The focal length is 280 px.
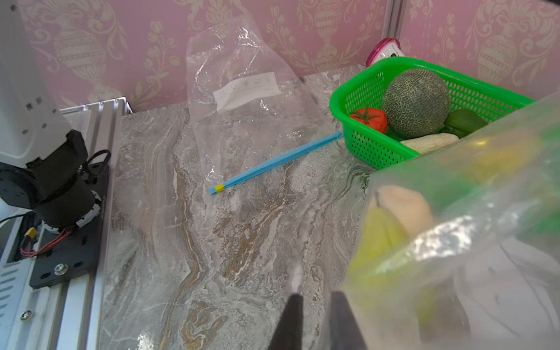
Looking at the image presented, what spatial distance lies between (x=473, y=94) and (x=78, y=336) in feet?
2.233

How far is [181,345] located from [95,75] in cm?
55.6

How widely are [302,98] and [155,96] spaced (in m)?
0.364

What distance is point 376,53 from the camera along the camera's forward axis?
0.626 m

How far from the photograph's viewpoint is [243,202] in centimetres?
46.7

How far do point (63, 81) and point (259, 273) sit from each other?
0.575 m

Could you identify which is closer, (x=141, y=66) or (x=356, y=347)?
(x=356, y=347)

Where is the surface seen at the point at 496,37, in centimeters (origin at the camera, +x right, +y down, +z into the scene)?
(43.7, -25.9, 49.6)

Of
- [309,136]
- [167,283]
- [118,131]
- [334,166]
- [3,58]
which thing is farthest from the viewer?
[118,131]

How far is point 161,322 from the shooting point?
1.191 feet

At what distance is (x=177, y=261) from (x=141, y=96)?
44.5 cm

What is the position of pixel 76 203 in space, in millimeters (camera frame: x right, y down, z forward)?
(-277, 34, 432)

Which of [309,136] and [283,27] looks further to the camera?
[283,27]

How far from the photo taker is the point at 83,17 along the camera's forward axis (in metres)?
0.565

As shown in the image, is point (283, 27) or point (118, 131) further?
point (283, 27)

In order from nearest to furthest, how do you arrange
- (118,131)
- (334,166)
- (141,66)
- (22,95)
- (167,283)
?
1. (22,95)
2. (167,283)
3. (334,166)
4. (118,131)
5. (141,66)

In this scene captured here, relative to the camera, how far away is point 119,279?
403 mm

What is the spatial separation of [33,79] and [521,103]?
26.84 inches

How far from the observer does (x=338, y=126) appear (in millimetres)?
574

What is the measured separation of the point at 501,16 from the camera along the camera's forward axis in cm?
47.5

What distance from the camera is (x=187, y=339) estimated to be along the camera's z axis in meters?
0.348

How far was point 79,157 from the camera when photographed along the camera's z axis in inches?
16.02

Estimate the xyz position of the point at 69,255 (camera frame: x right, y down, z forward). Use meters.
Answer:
(-0.275, 0.097, 0.421)
